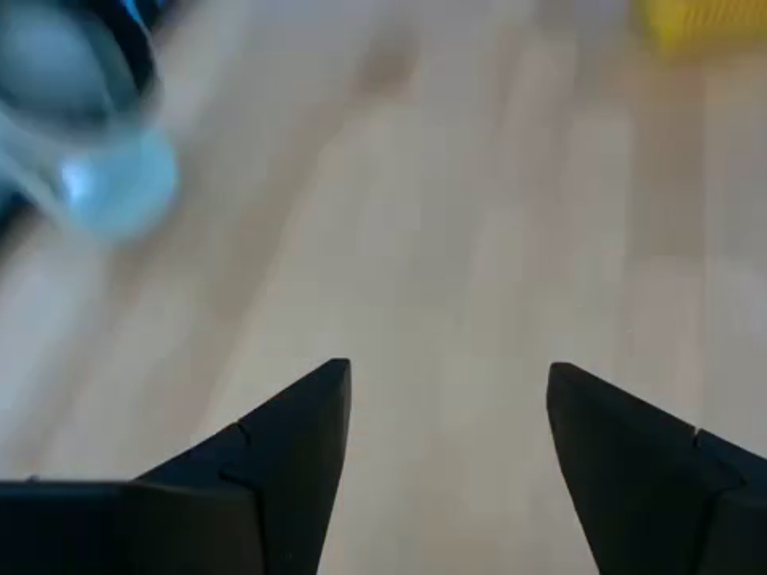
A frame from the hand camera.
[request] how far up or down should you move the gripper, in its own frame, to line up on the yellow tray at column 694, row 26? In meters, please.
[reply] up 0.11 m
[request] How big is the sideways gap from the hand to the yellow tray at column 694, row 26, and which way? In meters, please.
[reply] right 0.21 m
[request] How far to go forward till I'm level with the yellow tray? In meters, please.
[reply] about 0.34 m
